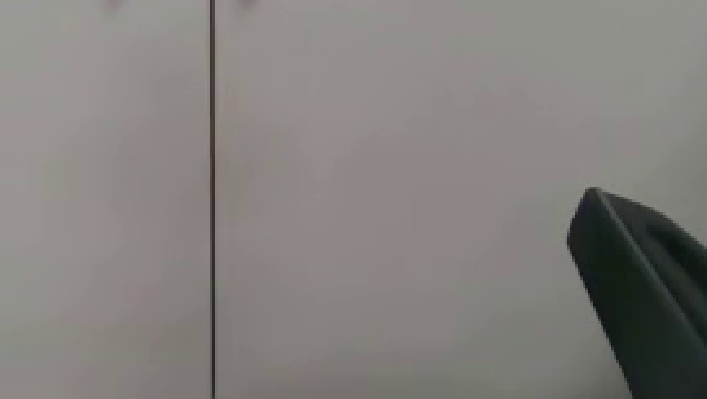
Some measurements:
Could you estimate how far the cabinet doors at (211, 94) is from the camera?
about 54.7 cm
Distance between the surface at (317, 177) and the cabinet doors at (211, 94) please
about 9.9 cm
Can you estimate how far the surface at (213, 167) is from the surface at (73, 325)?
about 19.8 cm
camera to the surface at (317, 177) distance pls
about 59.5 cm
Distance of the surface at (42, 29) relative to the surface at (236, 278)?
about 24.2 cm
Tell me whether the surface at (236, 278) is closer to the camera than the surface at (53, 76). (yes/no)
no
